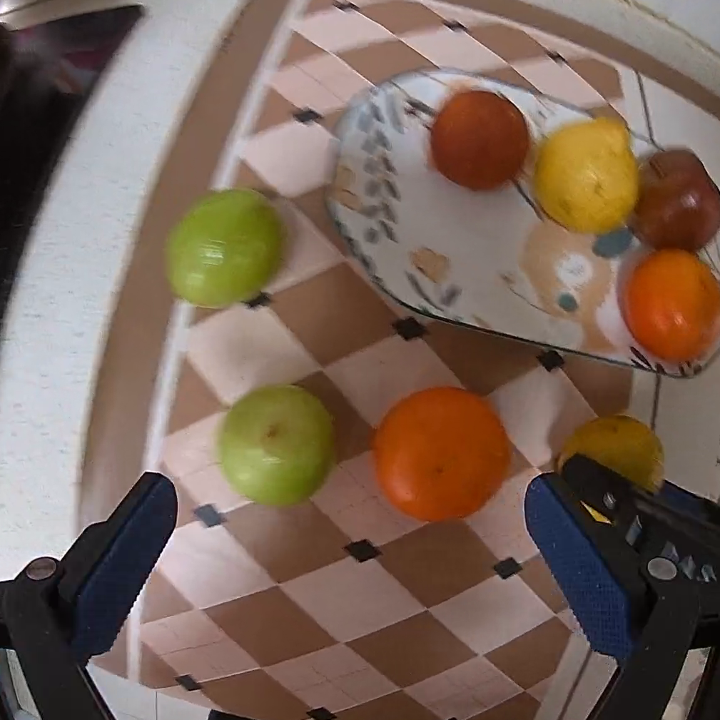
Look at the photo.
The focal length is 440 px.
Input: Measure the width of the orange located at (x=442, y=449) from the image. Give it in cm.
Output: 6.0 cm.
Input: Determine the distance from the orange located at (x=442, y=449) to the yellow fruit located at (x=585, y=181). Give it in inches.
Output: 5.7 in.
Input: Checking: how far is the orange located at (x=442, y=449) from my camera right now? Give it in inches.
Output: 6.9 in.
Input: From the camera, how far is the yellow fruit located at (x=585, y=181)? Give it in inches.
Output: 7.1 in.
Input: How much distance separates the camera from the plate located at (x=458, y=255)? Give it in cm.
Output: 22.6 cm.
